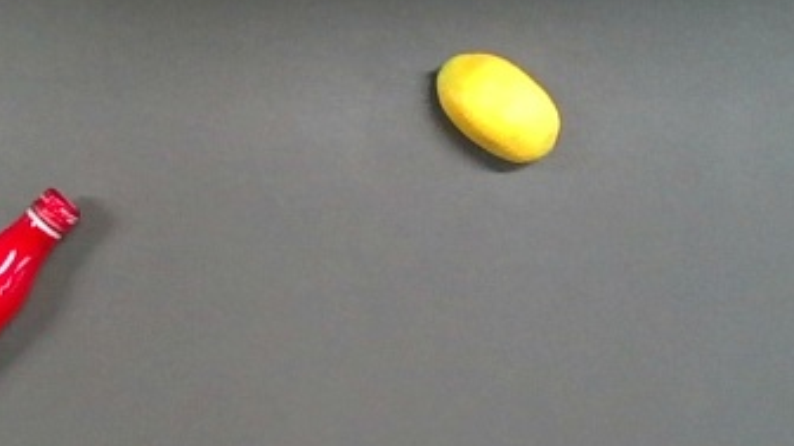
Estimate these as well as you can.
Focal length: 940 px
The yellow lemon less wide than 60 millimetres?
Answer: Yes
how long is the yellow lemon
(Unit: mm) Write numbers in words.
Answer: Seventy-nine millimetres
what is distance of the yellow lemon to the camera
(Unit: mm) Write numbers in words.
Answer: Five hundred thirty-seven millimetres
